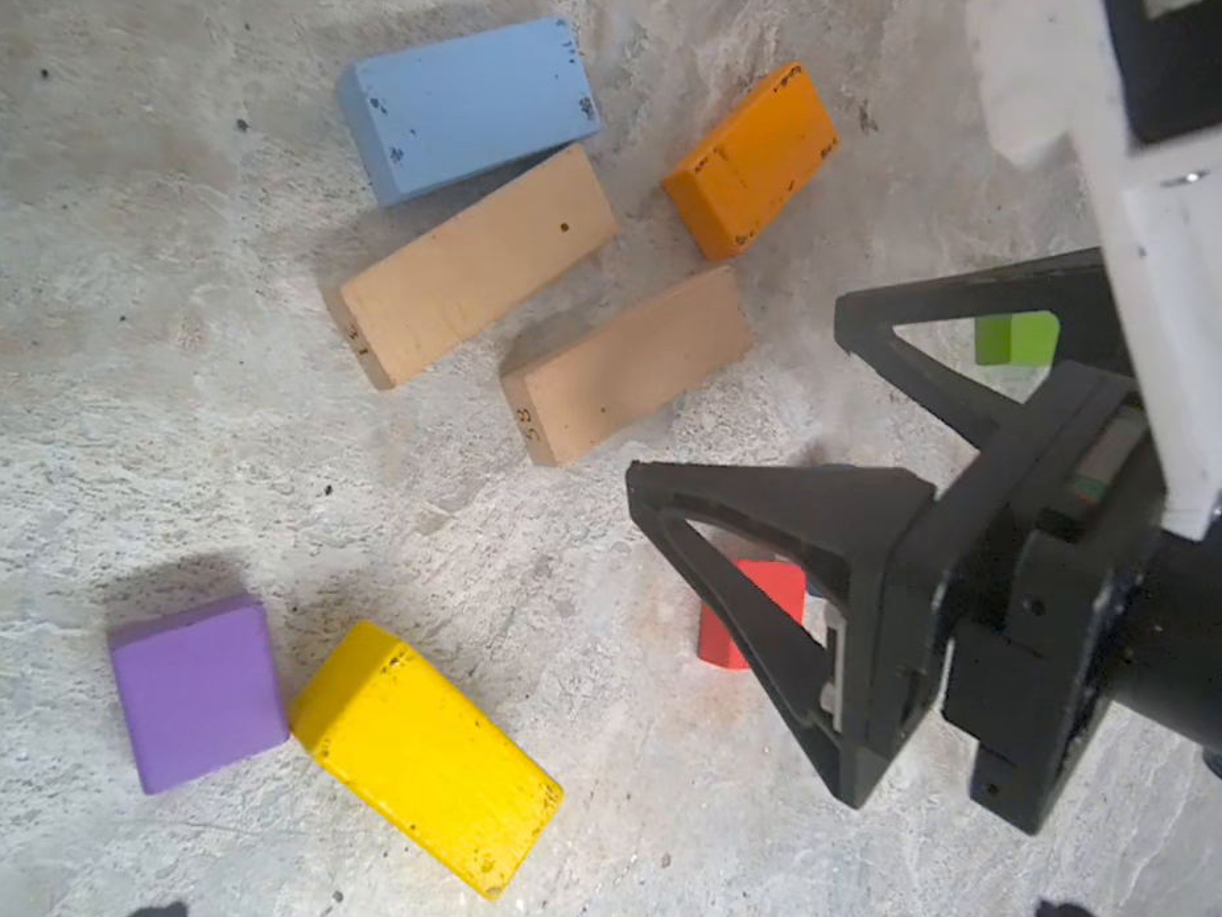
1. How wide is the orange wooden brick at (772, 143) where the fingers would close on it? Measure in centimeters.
3.0 cm
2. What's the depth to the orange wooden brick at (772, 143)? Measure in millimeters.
267 mm
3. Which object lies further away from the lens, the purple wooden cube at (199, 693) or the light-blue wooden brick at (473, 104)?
the light-blue wooden brick
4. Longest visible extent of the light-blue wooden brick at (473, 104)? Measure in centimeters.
6.2 cm
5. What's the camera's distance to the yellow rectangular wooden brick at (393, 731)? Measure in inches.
7.5 in
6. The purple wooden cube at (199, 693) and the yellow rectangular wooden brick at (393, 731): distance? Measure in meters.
0.040 m
